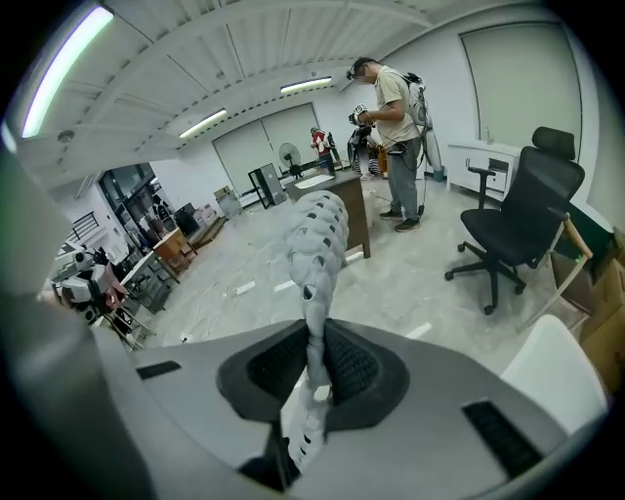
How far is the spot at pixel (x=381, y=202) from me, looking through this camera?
Approximately 2.07 meters
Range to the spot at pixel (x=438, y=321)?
Approximately 0.69 meters
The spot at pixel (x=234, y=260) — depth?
Approximately 2.08 meters
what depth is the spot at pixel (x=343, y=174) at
Approximately 1.05 meters
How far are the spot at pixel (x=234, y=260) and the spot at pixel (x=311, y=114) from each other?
Approximately 4.92 meters
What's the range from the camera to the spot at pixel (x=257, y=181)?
Approximately 3.36 meters
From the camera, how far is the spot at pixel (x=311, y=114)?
Approximately 3.78 meters
